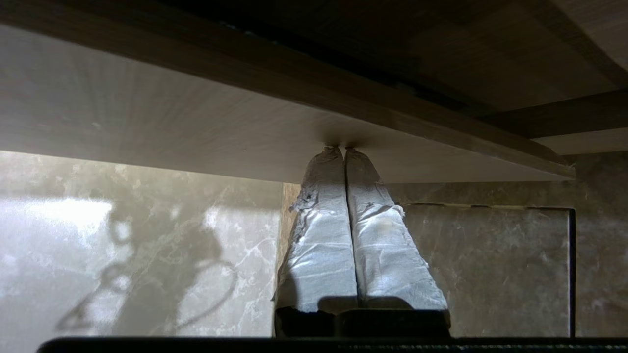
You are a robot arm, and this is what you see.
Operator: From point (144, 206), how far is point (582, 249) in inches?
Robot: 18.9 inches.
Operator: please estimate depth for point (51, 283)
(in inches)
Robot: 15.0 inches.
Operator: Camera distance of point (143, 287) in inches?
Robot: 17.2 inches.
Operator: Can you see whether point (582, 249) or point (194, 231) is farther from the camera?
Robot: Point (194, 231).
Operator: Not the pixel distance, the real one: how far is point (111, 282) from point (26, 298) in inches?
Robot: 3.3 inches.
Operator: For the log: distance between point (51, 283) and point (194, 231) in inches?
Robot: 6.9 inches.
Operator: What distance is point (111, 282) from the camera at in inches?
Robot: 16.4 inches.
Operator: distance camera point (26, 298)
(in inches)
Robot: 14.5 inches.
